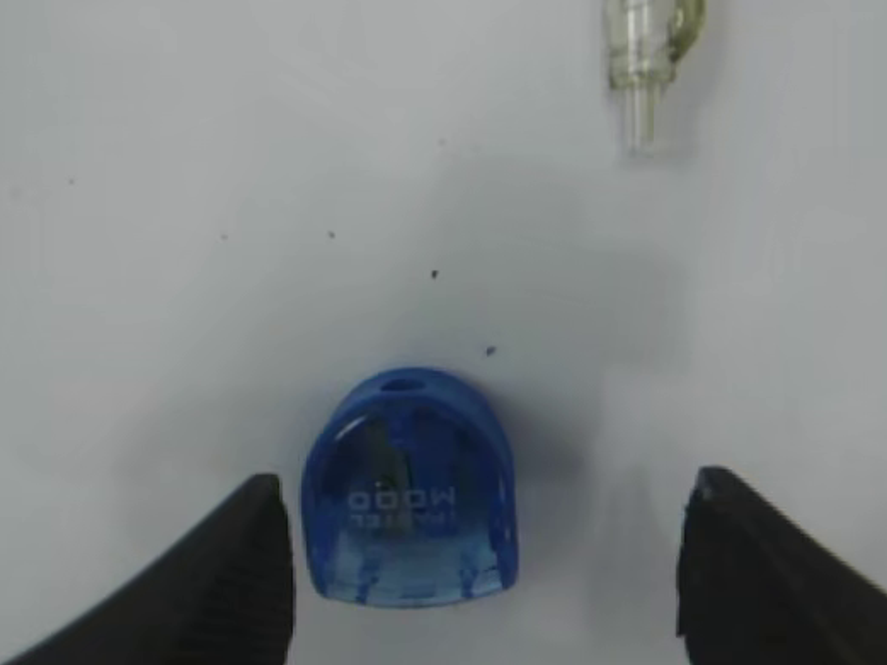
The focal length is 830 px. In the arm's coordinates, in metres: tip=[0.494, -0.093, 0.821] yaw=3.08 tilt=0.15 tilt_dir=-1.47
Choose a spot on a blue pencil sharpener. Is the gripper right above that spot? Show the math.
Blue pencil sharpener: at (414, 495)
Spot straight below the gripper: (483, 442)
Gap right in the image ≈ -0.012 m
Gap up in the image ≈ -0.008 m
Image right, in the arm's axes = (cos(yaw), sin(yaw)) = (cos(3.08), sin(3.08)) = (-0.998, 0.062)
Image up, in the arm's axes = (-sin(yaw), cos(yaw)) = (-0.062, -0.998)
Move = gap right × image right + gap up × image up = -0.012 × (-0.998, 0.062) + (-0.008) × (-0.062, -0.998) = (0.012, 0.007) m
Target = tip + move = (0.494, -0.093) + (0.012, 0.007) = (0.506, -0.086) m
Distance to move = √(0.012² + 0.007²) = 0.014 m
Lined up (within 0.02 m)? 0.014 < 0.02, so yes
